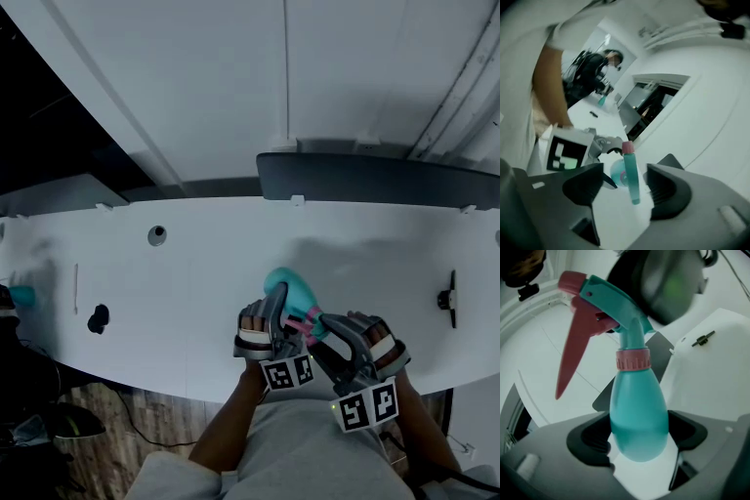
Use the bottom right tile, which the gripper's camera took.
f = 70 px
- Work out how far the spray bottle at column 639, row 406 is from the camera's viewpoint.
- 0.076 meters
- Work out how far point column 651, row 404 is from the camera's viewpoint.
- 0.076 meters
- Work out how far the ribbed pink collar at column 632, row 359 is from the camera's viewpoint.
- 0.078 meters
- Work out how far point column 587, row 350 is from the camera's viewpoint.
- 0.662 meters
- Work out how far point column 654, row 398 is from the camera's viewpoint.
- 0.078 meters
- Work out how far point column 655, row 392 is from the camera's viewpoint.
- 0.080 meters
